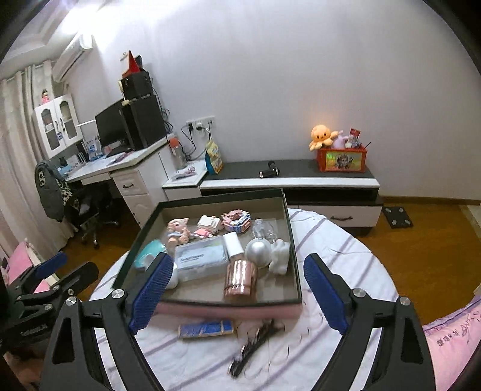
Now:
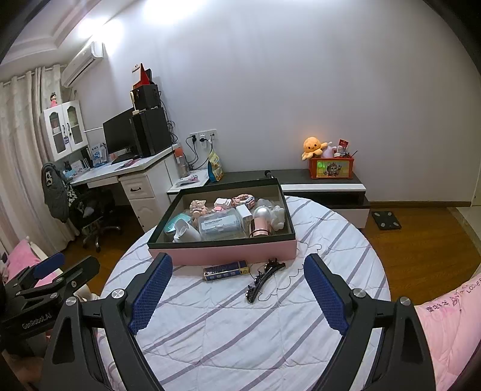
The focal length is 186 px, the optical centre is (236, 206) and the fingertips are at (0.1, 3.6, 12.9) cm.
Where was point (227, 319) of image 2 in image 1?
out of view
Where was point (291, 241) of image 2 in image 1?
[294, 305]
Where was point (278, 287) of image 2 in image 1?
[272, 360]
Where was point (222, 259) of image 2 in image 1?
[201, 315]
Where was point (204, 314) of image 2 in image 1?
[179, 383]
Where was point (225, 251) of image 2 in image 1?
[205, 310]
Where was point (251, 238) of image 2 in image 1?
[237, 299]
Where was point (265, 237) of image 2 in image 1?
[256, 302]
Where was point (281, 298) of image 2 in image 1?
[274, 376]
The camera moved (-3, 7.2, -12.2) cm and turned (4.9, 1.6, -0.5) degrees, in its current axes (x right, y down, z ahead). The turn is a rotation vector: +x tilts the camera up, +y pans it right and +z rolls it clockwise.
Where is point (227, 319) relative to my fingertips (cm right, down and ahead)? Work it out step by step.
In image 1: out of view, so can't triangulate
Estimated depth: about 23.7 cm
Right of the camera: about -1.4 cm
Down from the camera: about 16.6 cm
Offset = (right, down, depth) - fingertips = (-1.4, 16.6, 23.7) - (0.1, 3.6, 12.9) = (-1.5, 13.0, 10.8) cm
If I closed now, would that point be between the fingertips? no
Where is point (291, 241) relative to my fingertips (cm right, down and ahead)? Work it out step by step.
In image 1: (294, 305)
Lens distortion: too large to triangulate
Estimated depth: about 29.7 cm
Right of the camera: about 9.1 cm
Down from the camera: about 5.9 cm
Offset = (right, down, depth) - fingertips = (9.1, 5.9, 29.7) - (0.1, 3.6, 12.9) = (9.0, 2.3, 16.8) cm
If I closed now, would that point be between the fingertips? no
